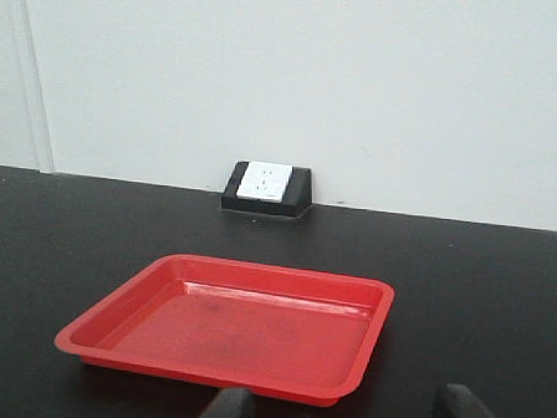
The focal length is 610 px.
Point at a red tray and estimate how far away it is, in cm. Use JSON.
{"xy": [281, 332], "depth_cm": 73.6}
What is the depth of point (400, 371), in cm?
67.2
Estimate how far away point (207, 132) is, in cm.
118.6
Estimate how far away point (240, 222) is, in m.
1.082
